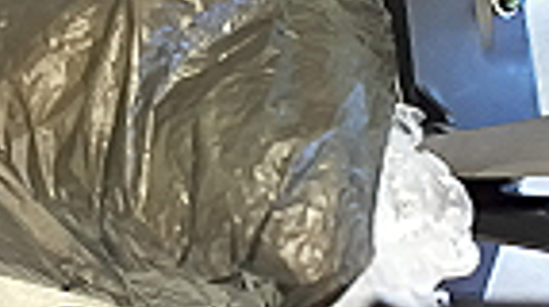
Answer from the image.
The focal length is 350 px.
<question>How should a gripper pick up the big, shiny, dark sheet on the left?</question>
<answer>Pinch a loose fold gently and lift slowly, since the thin material could tear or slip.</answer>
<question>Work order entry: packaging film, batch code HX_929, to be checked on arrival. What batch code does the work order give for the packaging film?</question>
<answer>The batch code for the packaging film is HX_929.</answer>
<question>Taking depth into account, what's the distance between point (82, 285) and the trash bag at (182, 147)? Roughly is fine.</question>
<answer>97 mm</answer>
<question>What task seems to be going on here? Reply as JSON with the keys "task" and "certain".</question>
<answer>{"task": "handling or sorting plastic bags", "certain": false}</answer>
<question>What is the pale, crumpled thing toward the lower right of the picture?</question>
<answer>It looks like a piece of crumpled, see-through white plastic, such as a thin bag.</answer>
